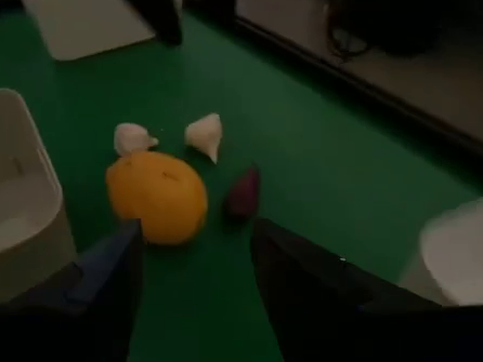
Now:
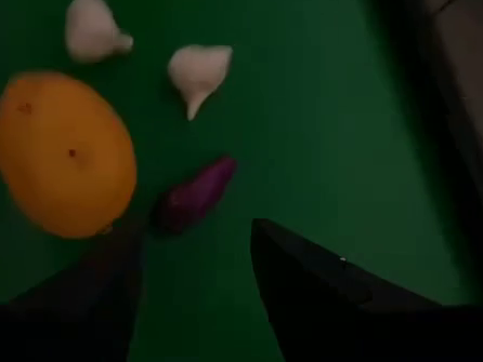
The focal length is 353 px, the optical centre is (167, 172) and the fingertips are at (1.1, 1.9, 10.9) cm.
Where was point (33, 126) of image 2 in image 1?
[137, 168]
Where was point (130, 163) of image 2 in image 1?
[199, 182]
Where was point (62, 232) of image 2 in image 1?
[170, 238]
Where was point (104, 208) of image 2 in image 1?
[194, 209]
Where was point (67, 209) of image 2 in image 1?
[176, 205]
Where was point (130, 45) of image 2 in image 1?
[156, 142]
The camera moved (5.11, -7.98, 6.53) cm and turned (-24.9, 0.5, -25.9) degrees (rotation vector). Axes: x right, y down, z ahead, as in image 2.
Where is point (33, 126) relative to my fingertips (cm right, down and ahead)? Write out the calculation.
Same point in image 1: (137, 168)
Lens distortion: small
Corrected for the turn = (137, 168) rotated by (24.9, -0.5, 25.9) degrees = (173, -7)
Parallax in x = 173 - 33 = 140 px
Pixels from centre = 173 - 167 = 6 px
Depth = (focal length × move right - pixels from centre × move ahead) / parallax = (353 × 5.11 - 6 × 6.53) / 140 = (1803.83 - 39.18) / 140 = 1764.65 / 140 = 12.6 cm
Right of the camera = (x - centre x) × depth / focal length = (33 - 167) × 12.6 / 353 = -4.8 cm
Down from the camera = (y - centre y) × depth / focal length = (126 - 172) × 12.6 / 353 = -1.6 cm
Offset = (right, down, depth) - fingertips = (-4.8, -1.6, 12.6) - (1.1, 1.9, 10.9) = (-5.9, -3.5, 1.7) cm
Between the fingers? no
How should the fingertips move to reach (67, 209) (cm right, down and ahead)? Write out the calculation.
Same point in image 1: (176, 205)
Lens distortion: small
Corrected for the turn = (176, 205) rotated by (24.9, -0.5, 25.9) degrees = (193, 52)
Parallax in y = 52 - 209 = -157 px
Pixels from centre = 52 - 172 = -120 px
Depth = (focal length × move down - pixels from centre × move ahead) / parallax = (353 × (-7.98) - (-120) × 6.53) / (-157) = (-2816.94 - (-783.6)) / (-157) = -2033.34 / (-157) = 13.0 cm
Right of the camera = (x - centre x) × depth / focal length = (67 - 167) × 13.0 / 353 = -3.7 cm
Down from the camera = (y - centre y) × depth / focal length = (209 - 172) × 13.0 / 353 = 1.4 cm
Offset = (right, down, depth) - fingertips = (-3.7, 1.4, 13.0) - (1.1, 1.9, 10.9) = (-4.8, -0.5, 2.1) cm
Between the fingers? no
